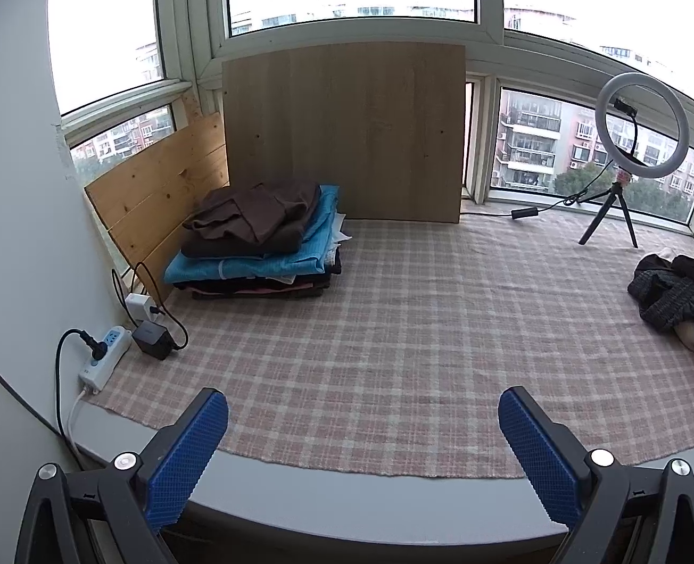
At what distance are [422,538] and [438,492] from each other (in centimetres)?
5.6

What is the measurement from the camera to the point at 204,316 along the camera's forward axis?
528 mm

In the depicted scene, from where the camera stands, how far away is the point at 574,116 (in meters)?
0.627

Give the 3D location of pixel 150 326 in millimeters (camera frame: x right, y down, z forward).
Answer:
(-319, 69, 460)

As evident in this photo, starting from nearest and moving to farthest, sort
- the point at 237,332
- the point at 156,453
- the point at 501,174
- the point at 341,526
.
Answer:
the point at 156,453 < the point at 341,526 < the point at 237,332 < the point at 501,174

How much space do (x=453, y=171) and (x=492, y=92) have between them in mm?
224

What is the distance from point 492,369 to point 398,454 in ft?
0.579

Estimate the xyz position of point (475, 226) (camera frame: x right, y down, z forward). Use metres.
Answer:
(0.289, -0.126, 0.694)

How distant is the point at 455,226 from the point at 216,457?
2.088ft

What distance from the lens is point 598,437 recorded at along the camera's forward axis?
0.293 meters

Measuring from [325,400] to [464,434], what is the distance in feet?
0.579

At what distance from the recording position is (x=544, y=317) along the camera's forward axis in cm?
46.6

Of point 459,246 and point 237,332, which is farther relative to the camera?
point 459,246

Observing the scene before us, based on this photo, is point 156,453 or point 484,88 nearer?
point 156,453

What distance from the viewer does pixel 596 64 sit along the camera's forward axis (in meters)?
0.477

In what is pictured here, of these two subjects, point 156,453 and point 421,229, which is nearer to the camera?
point 156,453

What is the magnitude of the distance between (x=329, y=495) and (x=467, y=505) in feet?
0.489

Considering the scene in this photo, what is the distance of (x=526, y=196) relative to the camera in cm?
78.2

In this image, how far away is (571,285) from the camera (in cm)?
51.7

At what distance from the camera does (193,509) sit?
293mm

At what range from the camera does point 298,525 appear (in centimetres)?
27.1

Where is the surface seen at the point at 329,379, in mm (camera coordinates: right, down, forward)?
(-24, 127, 418)

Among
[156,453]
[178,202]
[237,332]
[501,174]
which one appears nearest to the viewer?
[156,453]
